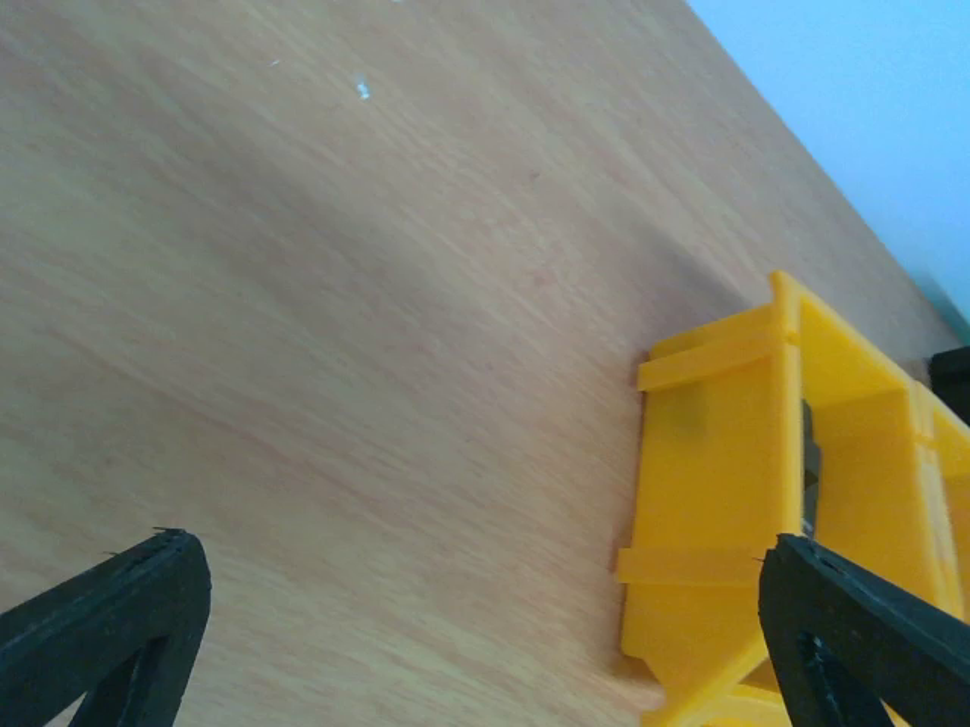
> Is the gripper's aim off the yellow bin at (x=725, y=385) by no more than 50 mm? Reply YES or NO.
NO
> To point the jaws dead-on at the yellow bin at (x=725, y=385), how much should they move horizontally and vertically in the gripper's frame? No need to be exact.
Move 0.10 m right and 0.05 m down.
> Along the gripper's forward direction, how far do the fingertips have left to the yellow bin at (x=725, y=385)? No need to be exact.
0.15 m along the approach axis.
